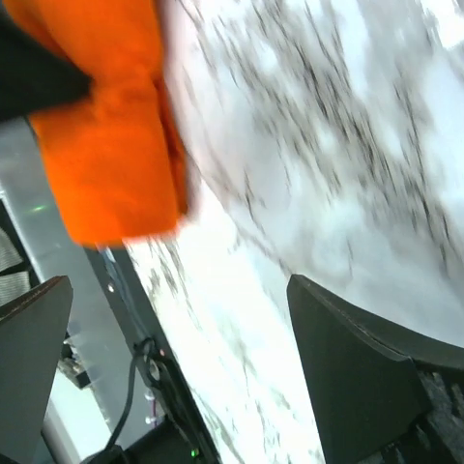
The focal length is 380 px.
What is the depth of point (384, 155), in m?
0.129
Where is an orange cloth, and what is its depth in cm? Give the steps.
Pixel: (112, 152)
Edges: (34, 128), (167, 98)
Size in the image = sqrt((167 - 34)**2 + (128 - 98)**2) = 136 px
Actual size ~ 7.7 cm
Distance from the camera = focal length * actual size / size in the image = 380 * 7.7 / 136 = 21.5 cm
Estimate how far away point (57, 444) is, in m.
2.227
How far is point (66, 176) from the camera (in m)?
0.216
